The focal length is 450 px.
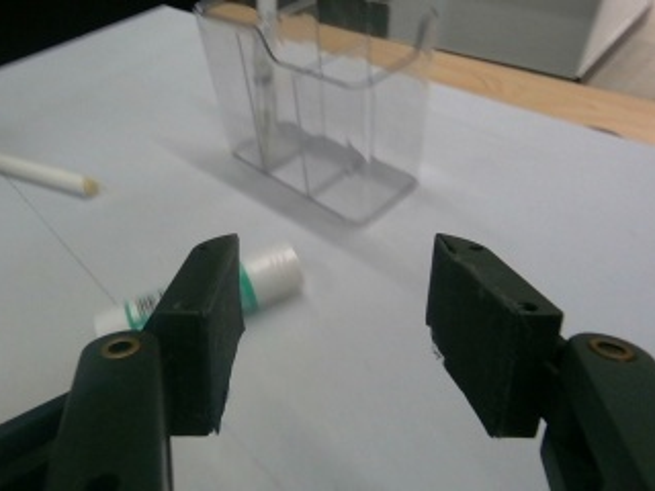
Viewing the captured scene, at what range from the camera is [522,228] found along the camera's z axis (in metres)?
0.250

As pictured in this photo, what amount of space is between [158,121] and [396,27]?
221 mm

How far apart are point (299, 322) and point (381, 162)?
94 millimetres

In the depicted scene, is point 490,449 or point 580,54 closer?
point 490,449

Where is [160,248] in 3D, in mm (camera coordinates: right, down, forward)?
(-98, 2, 255)

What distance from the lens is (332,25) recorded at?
0.878 feet

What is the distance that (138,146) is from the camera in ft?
1.112

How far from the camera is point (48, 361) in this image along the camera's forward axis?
8.06 inches

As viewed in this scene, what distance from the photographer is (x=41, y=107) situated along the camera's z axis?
1.306 feet

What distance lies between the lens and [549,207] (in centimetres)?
26.0

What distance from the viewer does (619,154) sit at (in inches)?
11.51

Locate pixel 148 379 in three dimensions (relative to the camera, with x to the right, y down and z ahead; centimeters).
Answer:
(-2.5, 1.9, 6.0)

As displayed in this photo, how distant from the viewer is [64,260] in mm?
252

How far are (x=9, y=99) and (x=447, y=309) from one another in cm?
49.5

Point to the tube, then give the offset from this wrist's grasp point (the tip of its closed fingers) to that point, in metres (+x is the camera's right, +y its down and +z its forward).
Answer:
[273, 275], offset (-0.027, 0.006, 0.097)

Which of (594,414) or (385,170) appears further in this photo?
(385,170)

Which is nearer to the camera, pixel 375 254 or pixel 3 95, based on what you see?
pixel 375 254

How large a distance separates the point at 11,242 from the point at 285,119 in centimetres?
19.1
